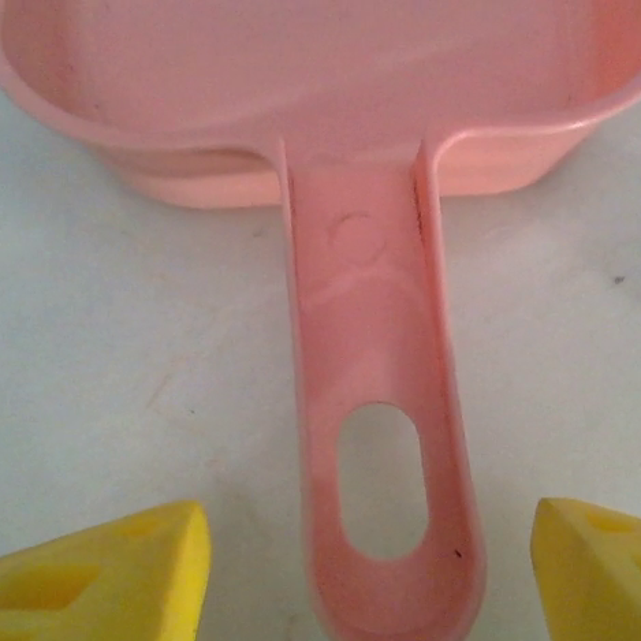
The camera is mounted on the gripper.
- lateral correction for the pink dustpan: Left by 0.003 metres.
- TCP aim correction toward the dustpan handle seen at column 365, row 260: Left by 0.001 metres, up by 0.039 metres.
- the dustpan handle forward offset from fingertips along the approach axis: 0.027 metres.
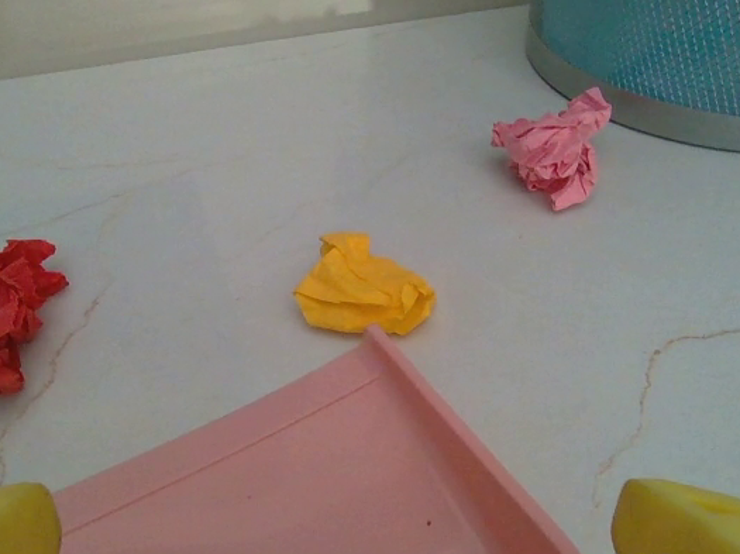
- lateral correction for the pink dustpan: Right by 0.002 metres.
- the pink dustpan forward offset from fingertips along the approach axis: 0.048 metres.
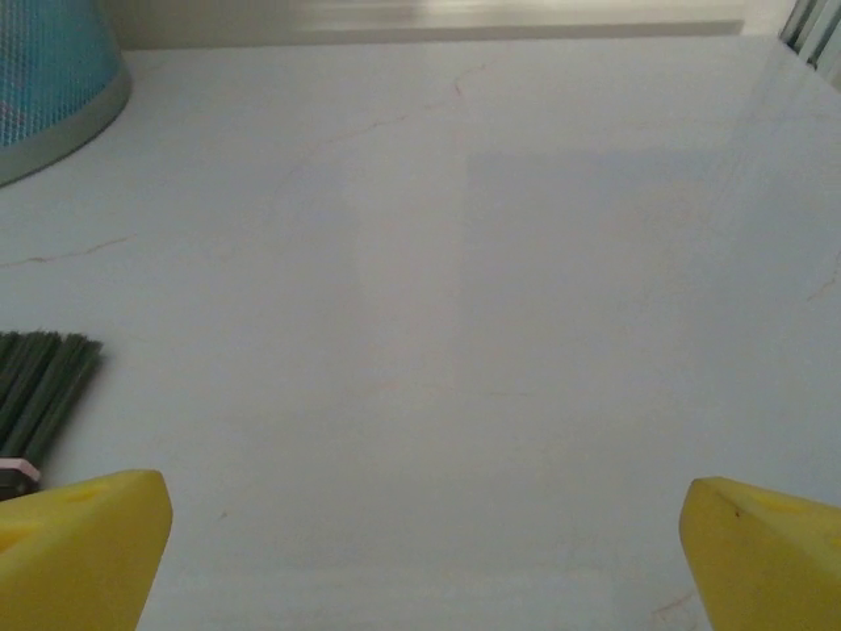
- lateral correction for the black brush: Left by 0.135 metres.
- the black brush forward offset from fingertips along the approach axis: 0.085 metres.
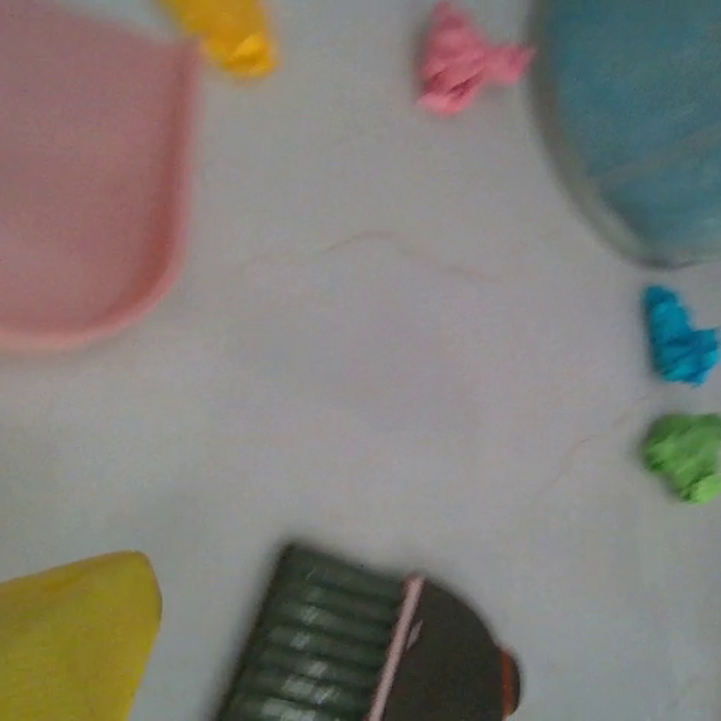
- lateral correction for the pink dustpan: Left by 0.127 metres.
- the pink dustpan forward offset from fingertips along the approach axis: 0.148 metres.
